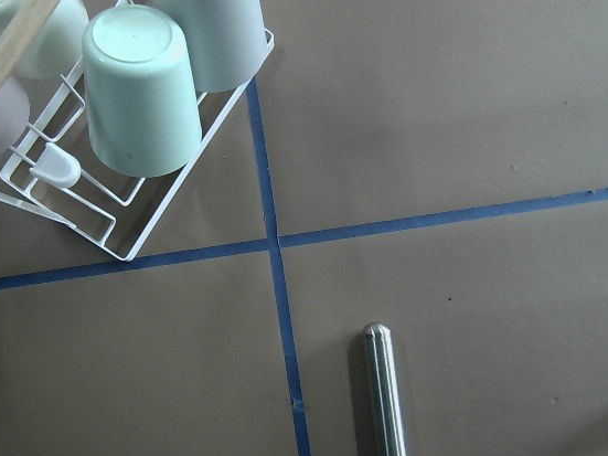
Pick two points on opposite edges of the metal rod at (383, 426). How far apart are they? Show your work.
Physical size ≈ 2.2 cm
Edge pixels: (374, 428), (402, 425)
Size in pixels = √((402 − 374)² + (428 − 425)²) = 28 px
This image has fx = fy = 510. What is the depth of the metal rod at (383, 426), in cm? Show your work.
Depth = focal length × physical size ÷ size in pixels = 510 × 2.2 ÷ 28 = 40.1 cm
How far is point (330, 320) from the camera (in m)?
0.423
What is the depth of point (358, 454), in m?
0.414
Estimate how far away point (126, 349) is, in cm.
42.7
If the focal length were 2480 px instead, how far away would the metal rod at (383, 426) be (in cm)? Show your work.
Depth = focal length × physical size ÷ size in pixels = 2480 × 2.2 ÷ 28 = 194.9 cm
